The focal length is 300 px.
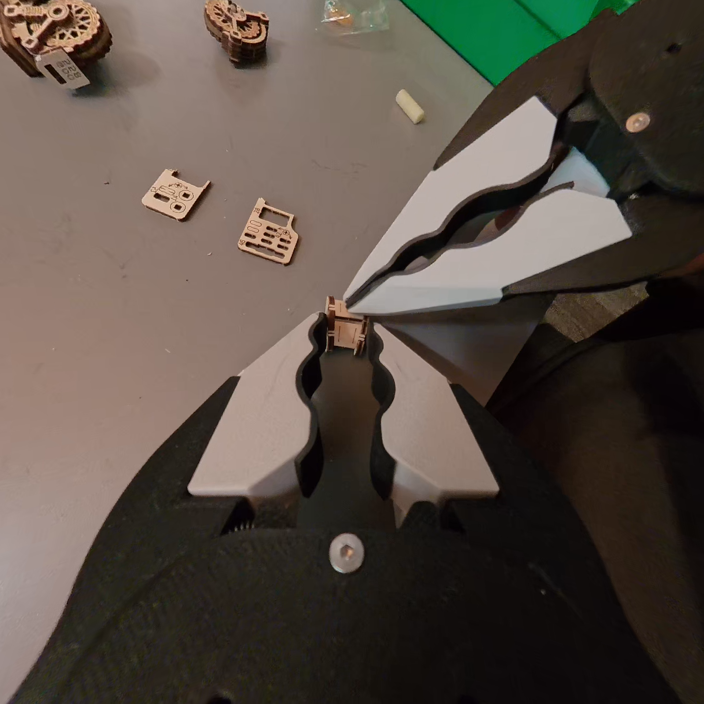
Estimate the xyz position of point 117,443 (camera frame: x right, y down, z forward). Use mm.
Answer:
(-94, 37, 118)

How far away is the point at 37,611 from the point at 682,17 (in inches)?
10.91

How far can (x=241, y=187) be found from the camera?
174 millimetres

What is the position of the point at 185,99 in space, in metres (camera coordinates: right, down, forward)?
(-0.104, -0.157, 0.184)

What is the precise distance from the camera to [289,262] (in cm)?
16.6

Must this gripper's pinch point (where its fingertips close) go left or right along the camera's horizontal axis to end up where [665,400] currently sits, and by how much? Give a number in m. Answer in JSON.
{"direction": "right", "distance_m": 0.156}

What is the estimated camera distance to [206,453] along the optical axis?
2.81 inches

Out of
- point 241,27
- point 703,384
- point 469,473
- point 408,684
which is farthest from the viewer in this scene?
point 241,27

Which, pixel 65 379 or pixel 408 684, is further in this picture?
pixel 65 379

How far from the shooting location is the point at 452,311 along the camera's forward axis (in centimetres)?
18.3

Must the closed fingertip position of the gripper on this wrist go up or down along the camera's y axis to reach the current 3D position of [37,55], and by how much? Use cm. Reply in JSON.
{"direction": "up", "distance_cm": 13.1}

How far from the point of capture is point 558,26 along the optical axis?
9.12 inches

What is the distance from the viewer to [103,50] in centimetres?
15.9

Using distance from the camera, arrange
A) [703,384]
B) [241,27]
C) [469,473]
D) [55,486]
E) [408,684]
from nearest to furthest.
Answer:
[408,684] → [469,473] → [55,486] → [703,384] → [241,27]

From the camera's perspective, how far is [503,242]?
0.11 m

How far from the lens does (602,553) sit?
12.1 cm

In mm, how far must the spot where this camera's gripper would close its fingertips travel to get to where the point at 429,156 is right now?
166

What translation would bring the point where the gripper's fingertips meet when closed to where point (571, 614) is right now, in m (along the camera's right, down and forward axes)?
(0.033, 0.053, -0.109)

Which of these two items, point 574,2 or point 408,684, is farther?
point 574,2

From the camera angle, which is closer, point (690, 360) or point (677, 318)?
point (690, 360)

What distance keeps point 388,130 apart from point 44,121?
207 mm

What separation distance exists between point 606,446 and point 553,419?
0.082 ft

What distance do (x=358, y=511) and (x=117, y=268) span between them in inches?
6.28

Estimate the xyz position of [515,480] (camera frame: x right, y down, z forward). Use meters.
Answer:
(0.037, 0.029, 0.066)

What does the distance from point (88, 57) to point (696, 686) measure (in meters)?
0.36

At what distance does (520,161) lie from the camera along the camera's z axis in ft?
0.35

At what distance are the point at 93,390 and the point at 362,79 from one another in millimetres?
285
